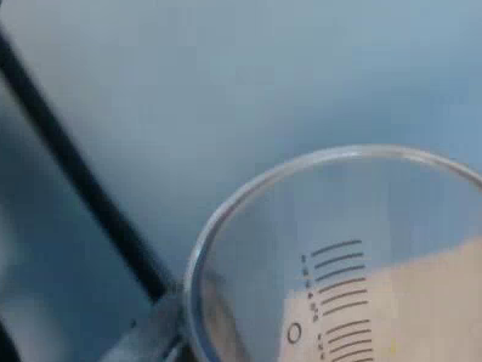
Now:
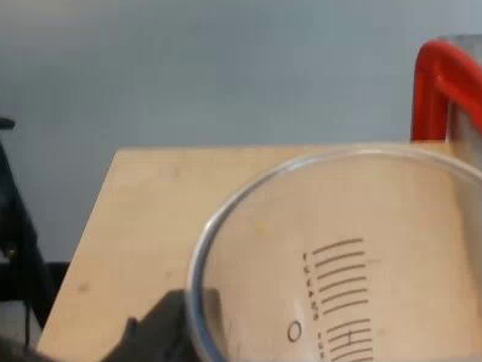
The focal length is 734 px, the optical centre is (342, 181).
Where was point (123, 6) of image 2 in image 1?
[266, 154]
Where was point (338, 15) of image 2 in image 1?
[450, 111]
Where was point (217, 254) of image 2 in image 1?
moved
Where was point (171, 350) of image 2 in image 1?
on the gripper
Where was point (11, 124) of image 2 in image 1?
hidden
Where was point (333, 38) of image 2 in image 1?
[451, 132]
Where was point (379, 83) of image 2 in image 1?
out of view
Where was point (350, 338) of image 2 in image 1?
moved
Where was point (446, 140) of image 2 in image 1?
out of view
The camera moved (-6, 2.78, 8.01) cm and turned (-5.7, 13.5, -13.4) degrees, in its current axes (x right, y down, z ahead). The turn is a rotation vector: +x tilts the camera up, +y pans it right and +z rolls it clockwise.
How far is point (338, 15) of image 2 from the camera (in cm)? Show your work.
Same point in image 1: (450, 111)
Lens distortion: small
Without the rotation = (450, 111) rotated by (5.7, -13.5, 13.4) degrees = (300, 45)
Parallax in x = 300 - 338 = -38 px
Pixels from centre = 300 - 342 = -42 px
Depth = (focal length * move right - pixels from centre * move ahead) / parallax = (734 * (-6) - (-42) * 8.01) / (-38) = (-4404 - (-336.42)) / (-38) = -4067.58 / (-38) = 107.0 cm
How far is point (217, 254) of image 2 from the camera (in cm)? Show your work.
Same point in image 1: it moved, so can't triangulate
Depth by eye ≈ 11.7 cm
